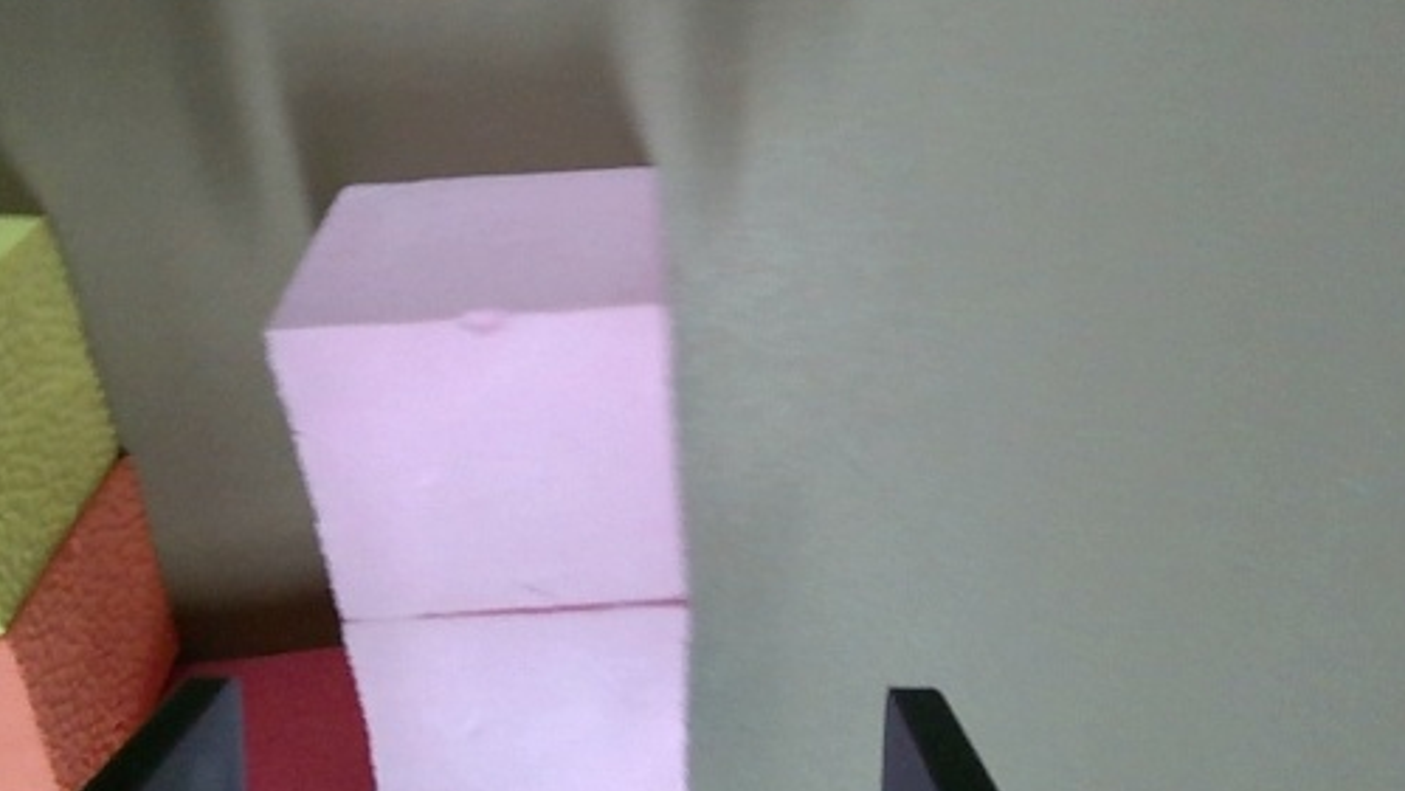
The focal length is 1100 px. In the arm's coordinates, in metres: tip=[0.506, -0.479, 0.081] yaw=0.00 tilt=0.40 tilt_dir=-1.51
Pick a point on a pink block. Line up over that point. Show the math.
Pink block: pixel (508, 719)
Spot straight below the gripper: (568, 628)
Offset right in the image ≈ -0.012 m
Offset up in the image ≈ -0.021 m
Image right, in the arm's axes = (cos(yaw), sin(yaw)) = (cos(0.00), sin(0.00)) = (1.000, 0.000)
Image up, in the arm's axes = (-sin(yaw), cos(yaw)) = (0.000, 1.000)
Move = offset right × image right + offset up × image up = -0.012 × (1.000, 0.000) + (-0.021) × (0.000, 1.000) = (-0.012, -0.021) m
New position = tip + move = (0.506, -0.479) + (-0.012, -0.021) = (0.494, -0.500) m
Length of the move = √((-0.012)² + (-0.021)²) = 0.024 m
Lined up already (within 0.02 m)? 0.024 ≥ 0.02, so no
